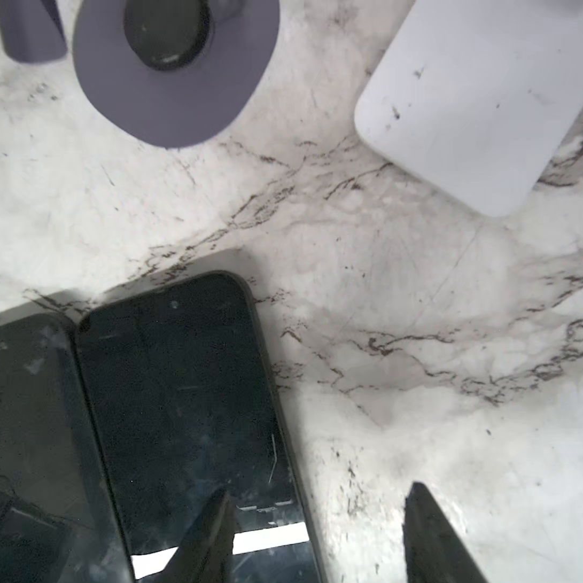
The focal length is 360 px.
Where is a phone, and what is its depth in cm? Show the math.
Position in the image: (173, 359)
Edges: (114, 498), (288, 451)
Span in the image = √((288 − 114)² + (498 − 451)²) = 180 px
True span ≈ 7.0 cm
Depth = focal length × true span / span in the image = 360 × 7.0 / 180 = 14.0 cm
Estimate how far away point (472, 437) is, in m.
0.130
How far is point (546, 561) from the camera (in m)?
0.128
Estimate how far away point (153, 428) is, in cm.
13.5
